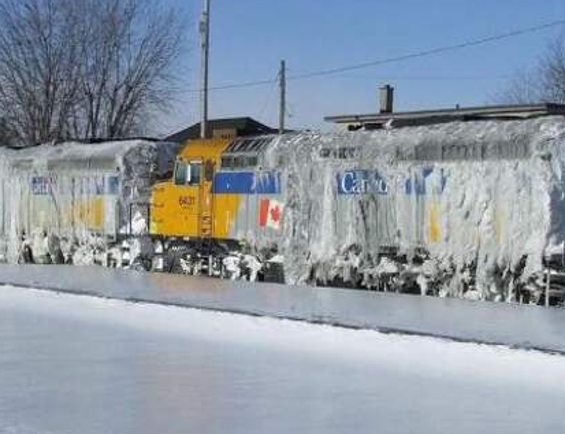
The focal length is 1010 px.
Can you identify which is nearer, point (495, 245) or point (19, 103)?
point (495, 245)

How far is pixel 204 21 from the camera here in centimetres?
3713

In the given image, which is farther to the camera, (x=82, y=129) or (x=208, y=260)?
(x=82, y=129)

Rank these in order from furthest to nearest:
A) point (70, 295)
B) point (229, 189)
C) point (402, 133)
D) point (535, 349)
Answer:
point (229, 189), point (402, 133), point (70, 295), point (535, 349)

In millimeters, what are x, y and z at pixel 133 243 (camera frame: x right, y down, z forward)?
(-3952, 689, 26752)

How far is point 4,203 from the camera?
3196 cm

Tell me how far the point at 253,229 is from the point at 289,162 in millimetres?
1879

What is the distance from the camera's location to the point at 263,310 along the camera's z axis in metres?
14.2

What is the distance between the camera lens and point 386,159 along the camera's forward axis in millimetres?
19571

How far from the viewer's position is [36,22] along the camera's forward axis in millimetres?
49496

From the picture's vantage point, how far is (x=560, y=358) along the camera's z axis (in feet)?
32.4

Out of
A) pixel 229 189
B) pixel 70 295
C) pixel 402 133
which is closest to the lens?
pixel 70 295

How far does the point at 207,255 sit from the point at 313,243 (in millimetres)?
4130

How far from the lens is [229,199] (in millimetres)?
23295

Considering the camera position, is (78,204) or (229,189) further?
(78,204)

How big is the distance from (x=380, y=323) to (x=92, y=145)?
1809 centimetres

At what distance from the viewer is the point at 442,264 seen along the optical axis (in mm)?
18416

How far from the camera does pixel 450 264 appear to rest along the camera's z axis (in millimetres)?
18277

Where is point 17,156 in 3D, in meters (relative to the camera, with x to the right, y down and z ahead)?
(-8.37, -1.90, 31.83)

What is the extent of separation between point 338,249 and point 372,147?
2.16 m

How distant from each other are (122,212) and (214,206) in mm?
4174

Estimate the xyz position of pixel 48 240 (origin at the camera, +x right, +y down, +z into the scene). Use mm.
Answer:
(-6951, 690, 29948)

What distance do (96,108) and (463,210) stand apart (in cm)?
3483
